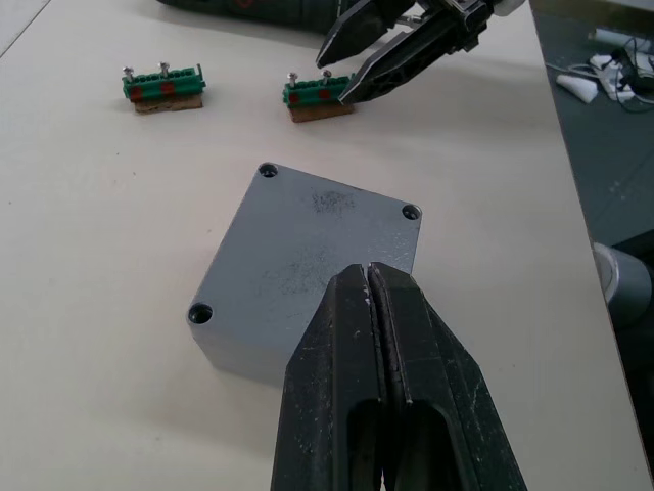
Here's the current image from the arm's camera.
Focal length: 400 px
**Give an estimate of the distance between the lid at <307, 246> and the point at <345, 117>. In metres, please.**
0.153 metres.

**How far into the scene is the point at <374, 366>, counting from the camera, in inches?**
2.4 inches.

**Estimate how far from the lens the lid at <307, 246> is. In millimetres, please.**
152 millimetres.

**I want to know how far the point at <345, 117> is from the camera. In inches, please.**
10.8 inches.

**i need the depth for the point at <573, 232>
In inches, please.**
10.0 inches.

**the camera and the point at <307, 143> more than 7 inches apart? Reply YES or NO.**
YES.

